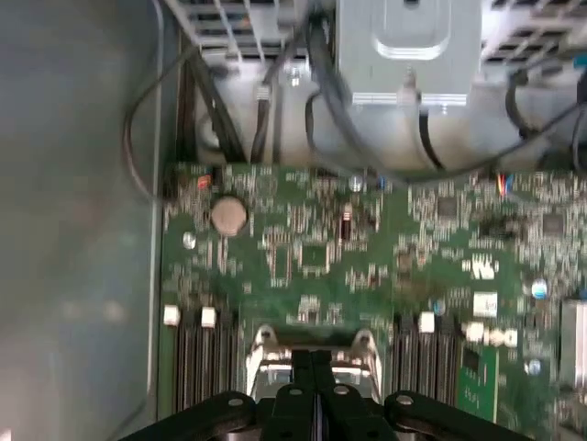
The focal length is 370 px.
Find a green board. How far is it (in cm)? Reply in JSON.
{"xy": [457, 250], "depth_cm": 20.2}
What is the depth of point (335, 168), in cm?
21.2
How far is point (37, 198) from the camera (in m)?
0.117
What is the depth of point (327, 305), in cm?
20.6
